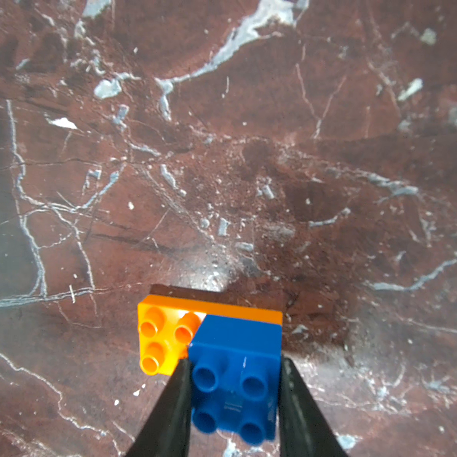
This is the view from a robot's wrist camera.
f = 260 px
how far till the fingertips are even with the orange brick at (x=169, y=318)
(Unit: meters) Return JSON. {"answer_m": 0.022}
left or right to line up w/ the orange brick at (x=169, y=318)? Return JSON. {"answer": "left"}
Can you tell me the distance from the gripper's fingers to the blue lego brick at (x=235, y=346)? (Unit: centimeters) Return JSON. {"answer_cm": 1.2}
